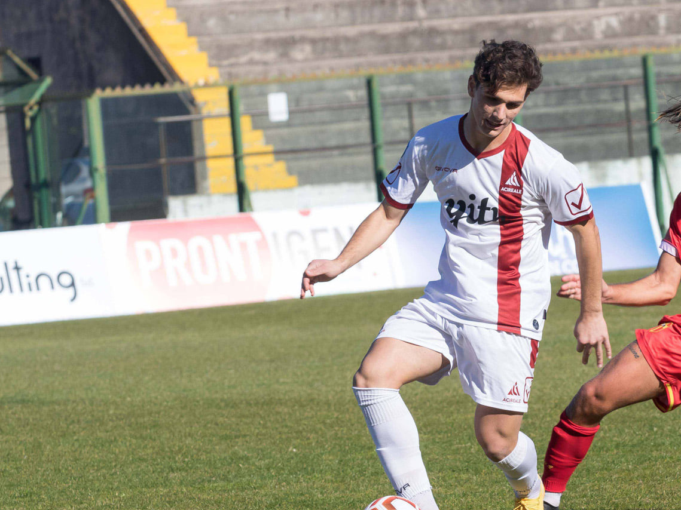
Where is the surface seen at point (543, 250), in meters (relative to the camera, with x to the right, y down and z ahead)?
(0.79, -0.02, 11.00)

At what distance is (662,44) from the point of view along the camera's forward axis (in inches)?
2128

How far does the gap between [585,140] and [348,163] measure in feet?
13.9

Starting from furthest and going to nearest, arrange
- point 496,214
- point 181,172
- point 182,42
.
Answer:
point 182,42, point 181,172, point 496,214

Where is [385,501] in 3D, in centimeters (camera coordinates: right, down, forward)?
(17, 90, 1035)

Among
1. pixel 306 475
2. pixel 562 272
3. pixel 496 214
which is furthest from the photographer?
pixel 562 272

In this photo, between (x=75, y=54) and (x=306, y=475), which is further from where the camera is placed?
(x=75, y=54)

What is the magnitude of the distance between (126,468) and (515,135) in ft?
15.6

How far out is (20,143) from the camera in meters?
44.4

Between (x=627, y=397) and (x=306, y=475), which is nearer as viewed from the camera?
(x=627, y=397)

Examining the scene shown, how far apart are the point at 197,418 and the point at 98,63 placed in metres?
36.5

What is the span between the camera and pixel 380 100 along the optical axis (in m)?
45.7

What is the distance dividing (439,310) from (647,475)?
98.9 inches

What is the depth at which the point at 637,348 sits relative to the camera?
37.4 ft

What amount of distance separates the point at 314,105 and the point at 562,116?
4394 millimetres

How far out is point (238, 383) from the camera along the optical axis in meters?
20.9

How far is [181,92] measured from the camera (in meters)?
42.1

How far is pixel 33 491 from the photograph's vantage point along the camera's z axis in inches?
546

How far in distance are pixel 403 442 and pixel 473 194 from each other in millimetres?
965

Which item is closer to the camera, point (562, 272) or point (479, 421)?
point (479, 421)

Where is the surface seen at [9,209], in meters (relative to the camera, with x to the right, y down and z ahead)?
(-5.18, -0.71, 44.68)

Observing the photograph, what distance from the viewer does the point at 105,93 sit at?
41.7 m

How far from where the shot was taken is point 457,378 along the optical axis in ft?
73.8
